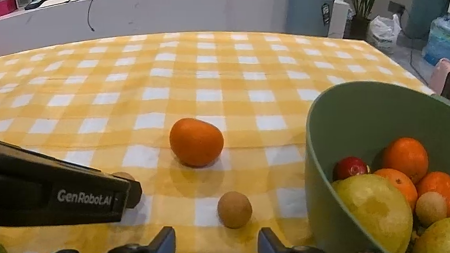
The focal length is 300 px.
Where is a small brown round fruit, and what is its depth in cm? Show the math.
Position in the image: (233, 206)
Edge pixels: (234, 191), (234, 228)
Span in pixels = 228 - 191 = 37 px
Physical span ~ 2.5 cm
Distance = focal length * physical span / span in pixels = 300 * 2.5 / 37 = 20.3 cm
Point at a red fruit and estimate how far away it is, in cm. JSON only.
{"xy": [348, 167], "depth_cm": 21.9}
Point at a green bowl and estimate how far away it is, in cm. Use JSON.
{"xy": [352, 118], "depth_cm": 22.4}
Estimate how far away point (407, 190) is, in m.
0.19
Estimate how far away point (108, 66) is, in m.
0.41
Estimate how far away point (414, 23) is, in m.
1.87
